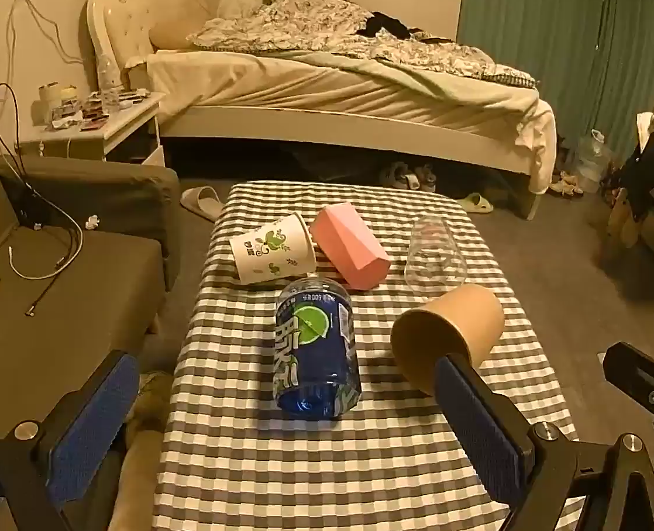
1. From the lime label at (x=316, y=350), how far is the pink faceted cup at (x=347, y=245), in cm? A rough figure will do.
around 16cm
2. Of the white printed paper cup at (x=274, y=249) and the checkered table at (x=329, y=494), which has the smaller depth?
the checkered table
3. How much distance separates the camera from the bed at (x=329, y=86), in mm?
around 1305mm
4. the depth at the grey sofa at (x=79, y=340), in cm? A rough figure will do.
around 53cm
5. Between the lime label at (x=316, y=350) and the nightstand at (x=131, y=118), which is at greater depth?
the nightstand
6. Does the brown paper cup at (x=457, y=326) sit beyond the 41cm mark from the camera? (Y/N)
N
